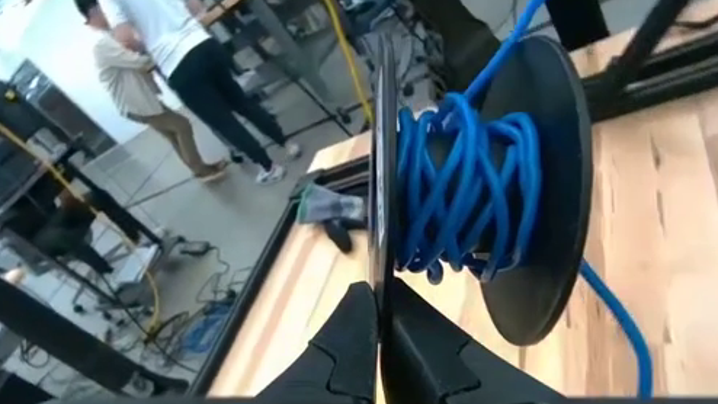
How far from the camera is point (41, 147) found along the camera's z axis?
7.809 feet

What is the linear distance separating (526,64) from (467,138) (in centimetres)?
3.0

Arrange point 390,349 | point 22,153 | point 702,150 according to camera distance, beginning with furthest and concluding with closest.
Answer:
point 22,153, point 702,150, point 390,349

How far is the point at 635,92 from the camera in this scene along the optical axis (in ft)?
1.791

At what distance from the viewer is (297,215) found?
833mm

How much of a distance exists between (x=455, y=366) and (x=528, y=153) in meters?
0.062

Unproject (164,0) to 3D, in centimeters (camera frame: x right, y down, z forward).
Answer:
(-104.1, -107.6, 250.3)

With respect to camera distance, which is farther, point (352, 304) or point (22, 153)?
point (22, 153)

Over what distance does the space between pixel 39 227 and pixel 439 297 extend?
279.8 cm

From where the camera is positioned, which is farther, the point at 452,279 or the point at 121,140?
the point at 121,140

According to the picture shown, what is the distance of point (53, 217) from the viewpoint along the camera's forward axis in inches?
104.04

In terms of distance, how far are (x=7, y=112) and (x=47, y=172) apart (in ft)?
1.118

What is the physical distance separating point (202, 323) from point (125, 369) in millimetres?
484

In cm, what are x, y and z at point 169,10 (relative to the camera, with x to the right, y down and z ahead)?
(-102.7, -103.0, 252.5)

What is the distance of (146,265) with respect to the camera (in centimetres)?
280.7

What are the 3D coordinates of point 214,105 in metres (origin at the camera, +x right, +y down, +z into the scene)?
(-0.863, -0.572, 2.779)

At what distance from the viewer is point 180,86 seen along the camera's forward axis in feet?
8.775

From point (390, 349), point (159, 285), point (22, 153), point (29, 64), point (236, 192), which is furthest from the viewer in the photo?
point (29, 64)

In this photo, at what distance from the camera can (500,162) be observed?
115 millimetres

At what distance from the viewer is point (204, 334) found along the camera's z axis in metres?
2.198

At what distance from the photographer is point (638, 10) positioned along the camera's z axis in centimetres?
210.2

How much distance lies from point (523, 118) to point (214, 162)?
377.4cm

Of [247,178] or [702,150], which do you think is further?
[247,178]
